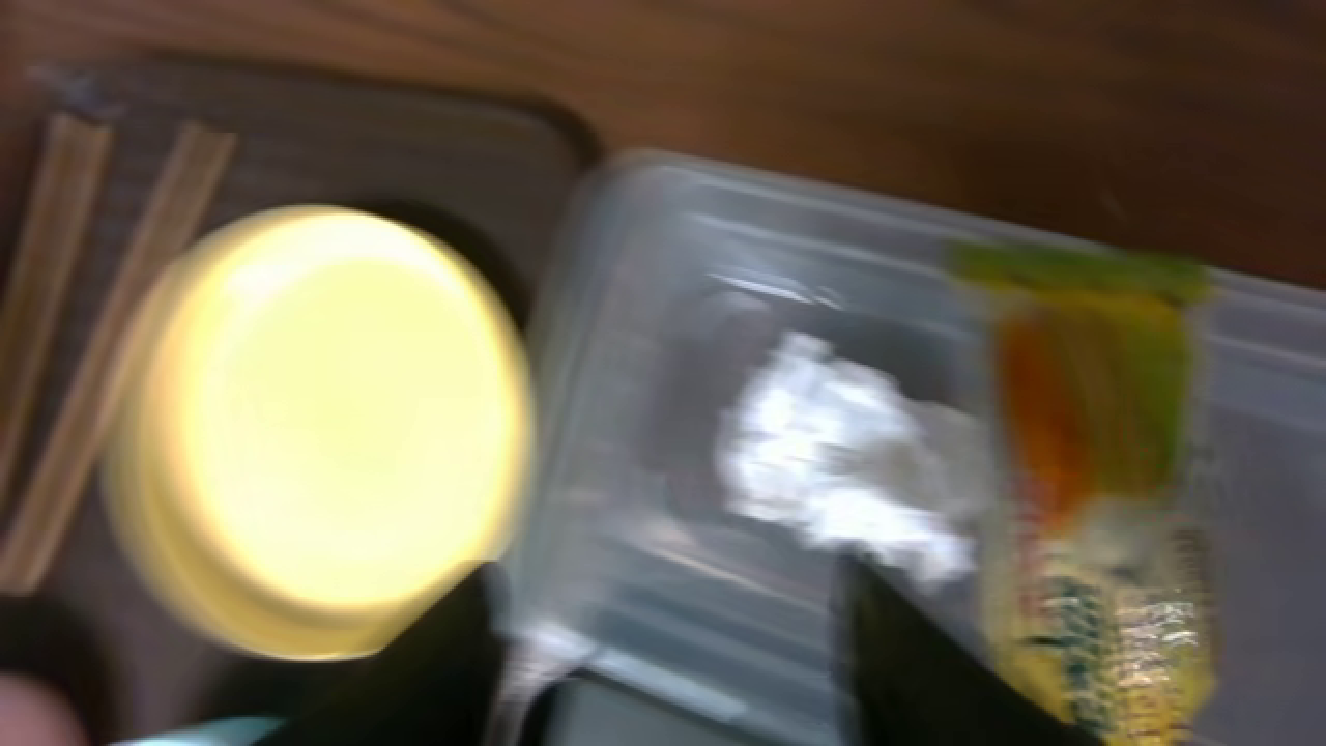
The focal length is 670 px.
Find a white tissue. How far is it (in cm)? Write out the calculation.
Location: (854, 465)
Edges: (735, 407), (974, 516)
Size in the image = √((974 - 735)² + (516 - 407)²) = 263 px
Real size ≈ 8.5 cm
Distance from the camera = focal length × real size / size in the image = 670 × 8.5 / 263 = 21.7 cm
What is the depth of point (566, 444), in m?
0.274
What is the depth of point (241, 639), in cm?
27.7
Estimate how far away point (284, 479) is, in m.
0.299
